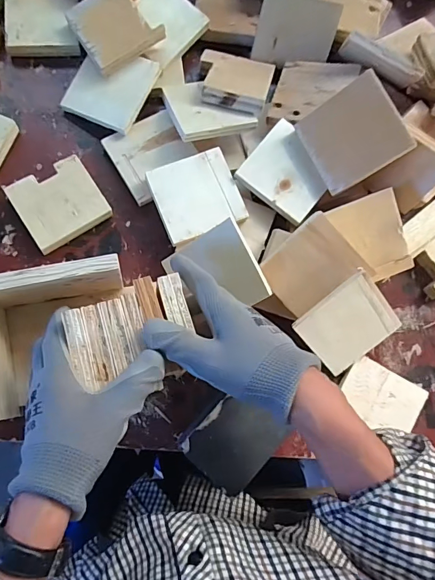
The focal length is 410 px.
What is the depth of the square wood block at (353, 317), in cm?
43.4
